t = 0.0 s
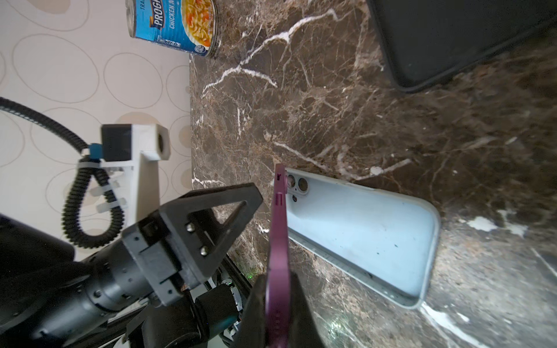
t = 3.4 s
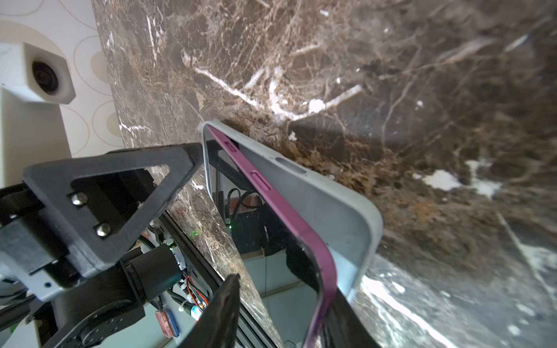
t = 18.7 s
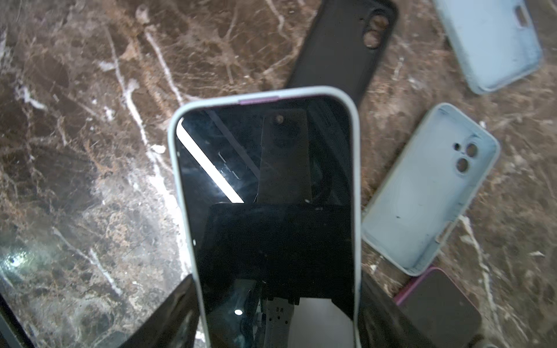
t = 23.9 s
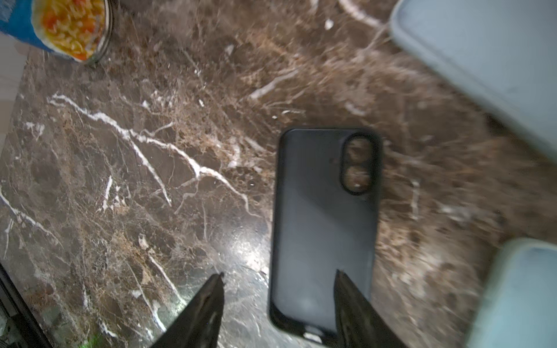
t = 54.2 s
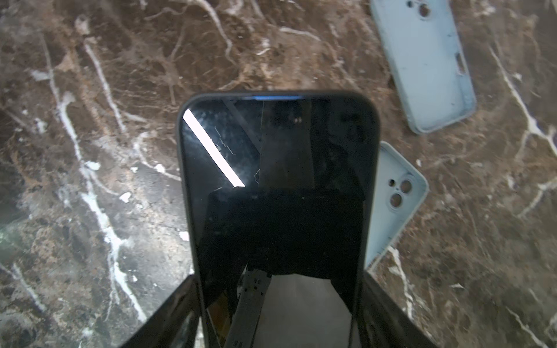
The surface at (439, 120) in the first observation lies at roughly 119 mm from the camera.
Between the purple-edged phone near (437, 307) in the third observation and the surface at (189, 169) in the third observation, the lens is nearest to the surface at (189, 169) in the third observation.
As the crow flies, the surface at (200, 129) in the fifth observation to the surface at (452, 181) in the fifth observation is 266 mm.
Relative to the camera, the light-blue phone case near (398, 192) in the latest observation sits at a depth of 206 mm.
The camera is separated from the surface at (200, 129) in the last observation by 71 mm.
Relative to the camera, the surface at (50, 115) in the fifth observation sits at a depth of 174 mm.
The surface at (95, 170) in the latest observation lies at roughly 178 mm from the camera.
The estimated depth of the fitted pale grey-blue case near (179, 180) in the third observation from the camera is 79 mm.
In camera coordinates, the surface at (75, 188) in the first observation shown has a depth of 160 mm.
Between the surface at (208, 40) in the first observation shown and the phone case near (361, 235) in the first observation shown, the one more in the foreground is the phone case near (361, 235) in the first observation shown.
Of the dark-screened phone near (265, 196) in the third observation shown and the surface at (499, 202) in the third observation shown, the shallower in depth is the dark-screened phone near (265, 196) in the third observation shown.
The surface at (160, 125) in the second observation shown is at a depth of 253 mm.
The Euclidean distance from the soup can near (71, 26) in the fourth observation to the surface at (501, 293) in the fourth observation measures 388 mm.
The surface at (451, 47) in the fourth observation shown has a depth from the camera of 117 mm.
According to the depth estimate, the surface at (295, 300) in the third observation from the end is 87 mm from the camera.
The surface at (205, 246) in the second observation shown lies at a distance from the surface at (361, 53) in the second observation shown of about 264 mm.
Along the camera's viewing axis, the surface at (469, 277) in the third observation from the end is 195 mm out.
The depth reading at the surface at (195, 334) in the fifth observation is 85 mm.
